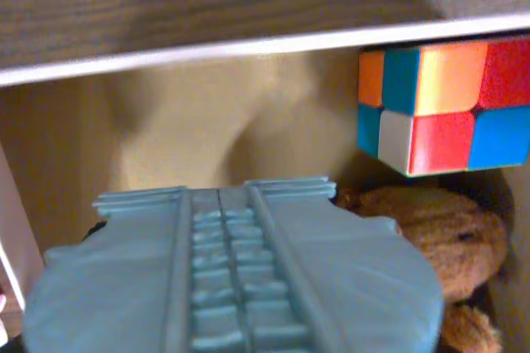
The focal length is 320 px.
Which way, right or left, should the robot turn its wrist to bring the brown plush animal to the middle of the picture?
right
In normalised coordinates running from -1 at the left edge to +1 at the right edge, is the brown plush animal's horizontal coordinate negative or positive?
positive
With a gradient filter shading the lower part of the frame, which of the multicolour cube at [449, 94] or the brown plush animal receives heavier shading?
the brown plush animal
